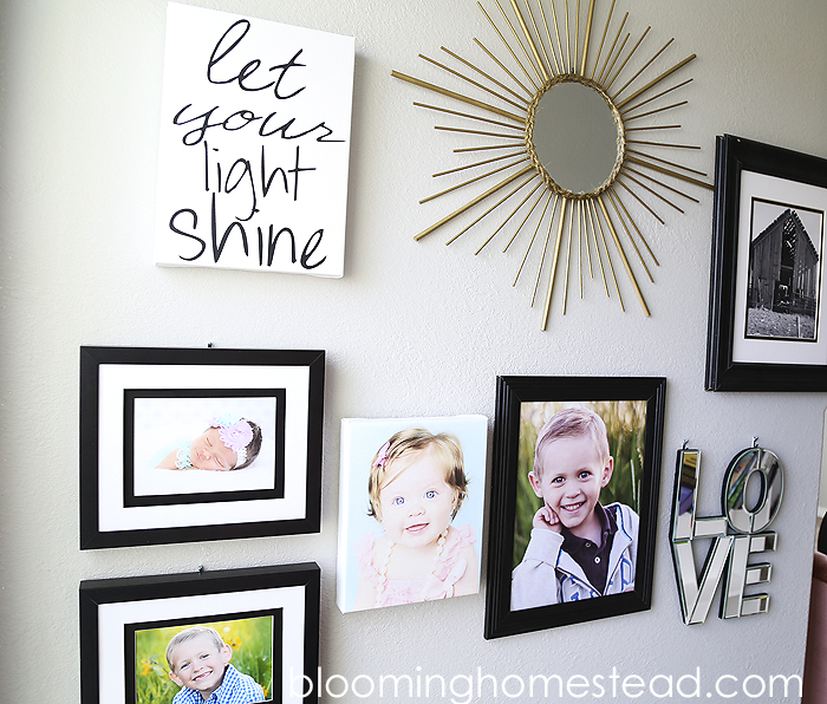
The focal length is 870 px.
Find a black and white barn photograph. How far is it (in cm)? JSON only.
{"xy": [783, 271], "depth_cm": 185.1}
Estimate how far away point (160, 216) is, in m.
1.33
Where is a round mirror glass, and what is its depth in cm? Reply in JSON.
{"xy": [575, 136], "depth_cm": 160.6}
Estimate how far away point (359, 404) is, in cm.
148.5
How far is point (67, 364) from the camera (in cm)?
131.8
